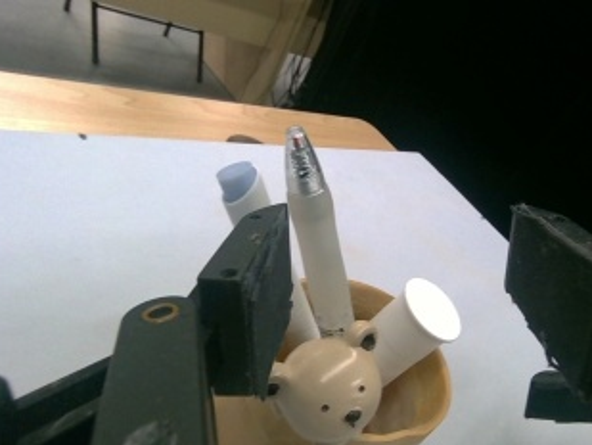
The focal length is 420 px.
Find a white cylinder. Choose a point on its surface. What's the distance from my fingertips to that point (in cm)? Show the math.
Where the fingertips would meet: pixel (393, 257), depth: about 11.4 cm
White cylinder: pixel (418, 321), depth: about 14.4 cm
Ahead = object depth - fingertip depth = 14.4 - 11.4 = 3.0 cm
Right of the fingertips: about 1.1 cm
Down from the fingertips: about 2.4 cm
Total distance = sqrt(ahead^2 + right^2 + down^2) = sqrt(3.0^2 + 1.1^2 + 2.4^2) = 4.0 cm
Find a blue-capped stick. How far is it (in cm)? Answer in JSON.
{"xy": [240, 190], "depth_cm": 9.6}
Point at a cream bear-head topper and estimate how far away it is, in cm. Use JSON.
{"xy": [328, 384], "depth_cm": 10.4}
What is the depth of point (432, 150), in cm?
130.3
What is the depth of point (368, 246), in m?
0.345
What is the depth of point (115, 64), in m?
1.661
